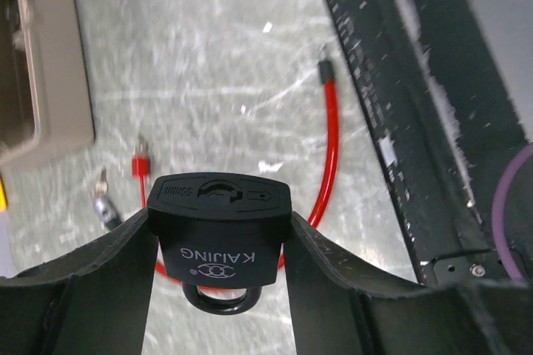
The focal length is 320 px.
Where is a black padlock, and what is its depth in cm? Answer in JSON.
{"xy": [218, 212], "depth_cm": 11.8}
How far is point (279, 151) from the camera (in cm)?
39.4
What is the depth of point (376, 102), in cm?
34.5
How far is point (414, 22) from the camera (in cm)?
32.7
